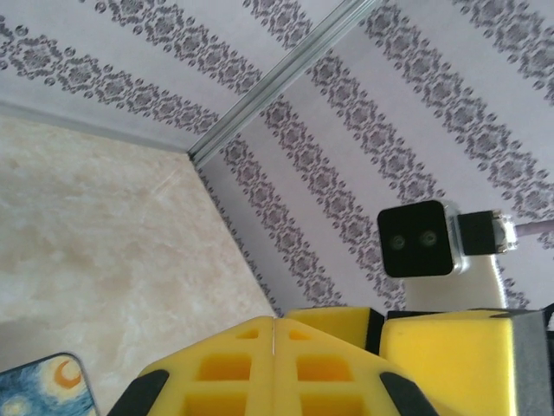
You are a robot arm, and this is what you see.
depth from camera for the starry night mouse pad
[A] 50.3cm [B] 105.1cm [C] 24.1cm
C
